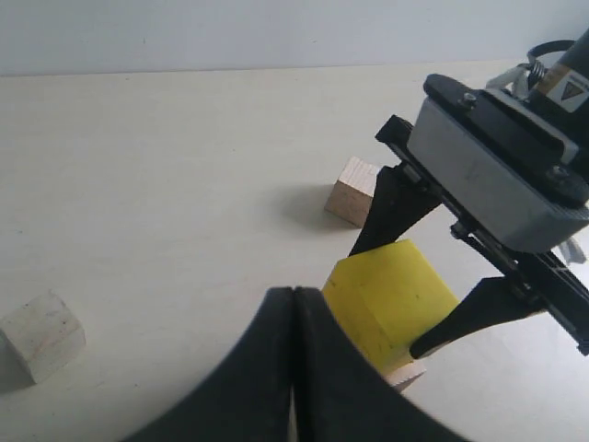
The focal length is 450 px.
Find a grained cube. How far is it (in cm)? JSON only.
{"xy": [43, 333], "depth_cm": 31.3}
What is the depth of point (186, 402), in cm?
6.8
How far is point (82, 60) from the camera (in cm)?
56.5
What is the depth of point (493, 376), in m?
0.426
